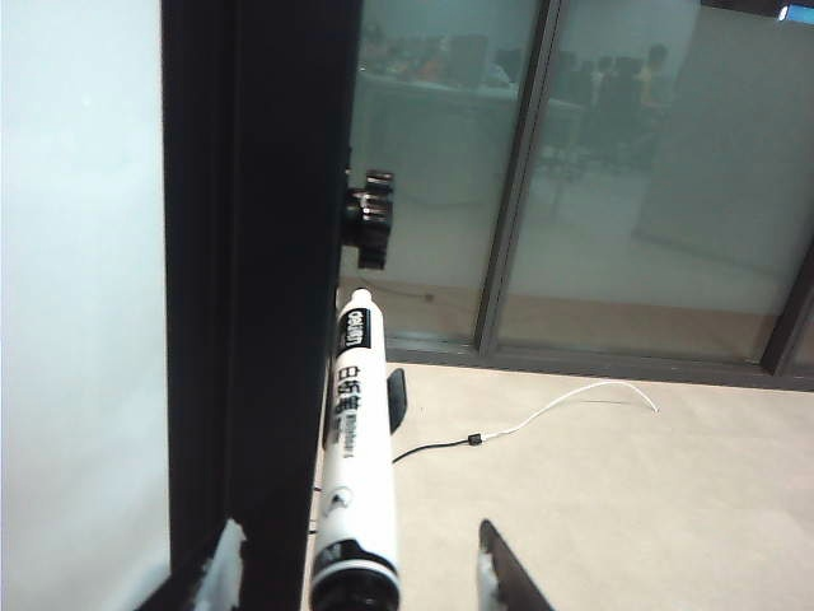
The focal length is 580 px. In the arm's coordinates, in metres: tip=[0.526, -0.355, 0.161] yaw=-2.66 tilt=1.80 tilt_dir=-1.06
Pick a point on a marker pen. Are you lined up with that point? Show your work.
Marker pen: pixel (356, 434)
Going straight down, the gripper lands at: (358, 544)
Gap right in the picture ≈ -0.004 m
Gap up in the picture ≈ 0.028 m
Picture right, in the arm's axes = (cos(yaw), sin(yaw)) = (cos(-2.66), sin(-2.66)) = (-0.886, -0.463)
Picture up, in the arm's axes = (-sin(yaw), cos(yaw)) = (0.463, -0.886)
Move = gap right × picture right + gap up × picture up = -0.004 × (-0.886, -0.463) + 0.028 × (0.463, -0.886) = (0.017, -0.023) m
Goal = tip + move = (0.526, -0.355) + (0.017, -0.023) = (0.543, -0.378) m
Length of the move = √(0.017² + (-0.023)²) = 0.029 m
Lined up (within 0.02 m)? 0.029 ≥ 0.02, so no
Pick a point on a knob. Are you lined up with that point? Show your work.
Knob: pixel (369, 217)
Going straight down, the gripper lands at: (358, 544)
Gap right in the picture ≈ -0.008 m
Gap up in the picture ≈ 0.039 m
Picture right, in the arm's axes = (cos(yaw), sin(yaw)) = (cos(-2.66), sin(-2.66)) = (-0.886, -0.463)
Picture up, in the arm's axes = (-sin(yaw), cos(yaw)) = (0.463, -0.886)
Move = gap right × picture right + gap up × picture up = -0.008 × (-0.886, -0.463) + 0.039 × (0.463, -0.886) = (0.025, -0.031) m
Goal = tip + move = (0.526, -0.355) + (0.025, -0.031) = (0.551, -0.386) m
Length of the move = √(0.025² + (-0.031)²) = 0.040 m
Lined up (within 0.02 m)? 0.040 ≥ 0.02, so no
